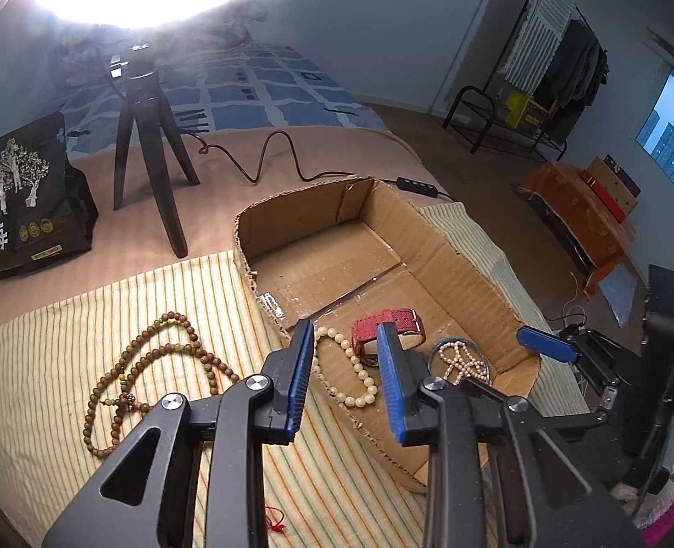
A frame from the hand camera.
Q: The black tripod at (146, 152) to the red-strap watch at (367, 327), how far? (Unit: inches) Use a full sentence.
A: distance from the black tripod at (146, 152) to the red-strap watch at (367, 327) is roughly 9.3 inches
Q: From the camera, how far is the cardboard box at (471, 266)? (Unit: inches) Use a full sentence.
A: The camera is separated from the cardboard box at (471, 266) by 9.7 inches.
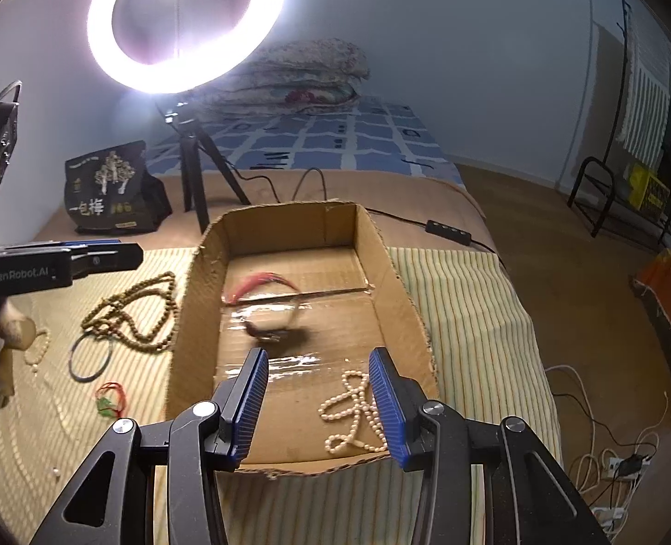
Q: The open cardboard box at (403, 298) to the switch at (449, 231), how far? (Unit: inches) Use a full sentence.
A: distance from the open cardboard box at (403, 298) to the switch at (449, 231) is roughly 8.2 inches
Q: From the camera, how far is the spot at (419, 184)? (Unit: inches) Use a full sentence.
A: The camera is separated from the spot at (419, 184) by 20.0 inches.
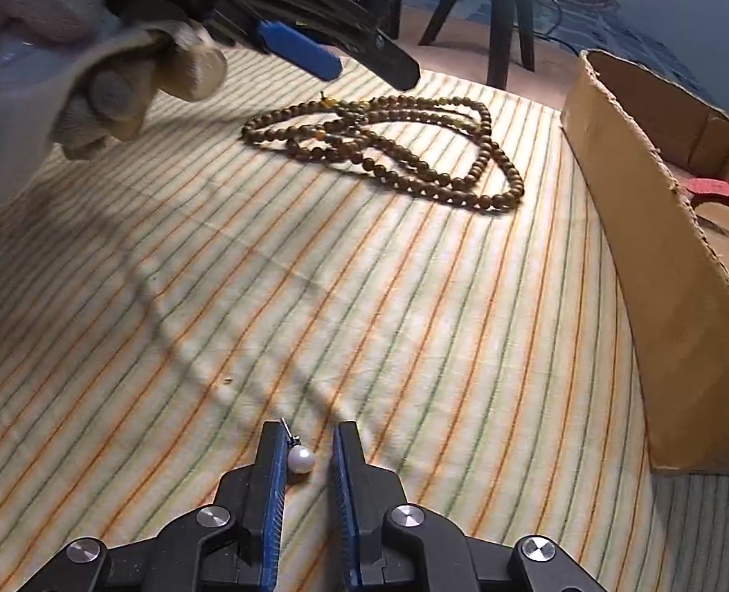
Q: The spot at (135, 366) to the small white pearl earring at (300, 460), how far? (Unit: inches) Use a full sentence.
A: distance from the spot at (135, 366) to the small white pearl earring at (300, 460) is roughly 2.6 inches
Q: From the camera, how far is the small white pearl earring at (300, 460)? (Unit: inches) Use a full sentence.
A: The camera is separated from the small white pearl earring at (300, 460) by 4.4 inches.
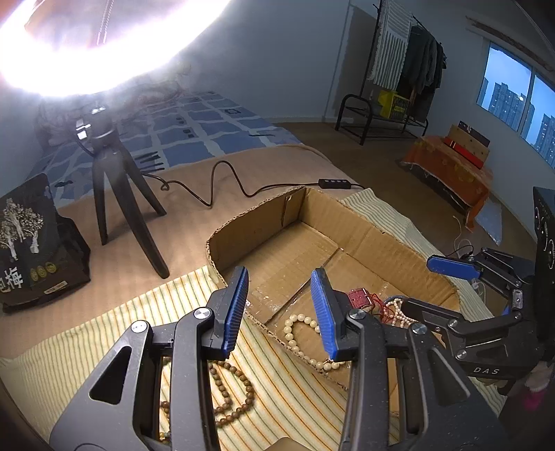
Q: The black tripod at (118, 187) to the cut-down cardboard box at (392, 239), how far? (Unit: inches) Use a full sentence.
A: distance from the black tripod at (118, 187) to the cut-down cardboard box at (392, 239) is roughly 12.3 inches
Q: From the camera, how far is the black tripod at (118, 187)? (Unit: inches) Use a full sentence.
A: The camera is separated from the black tripod at (118, 187) by 6.8 inches.
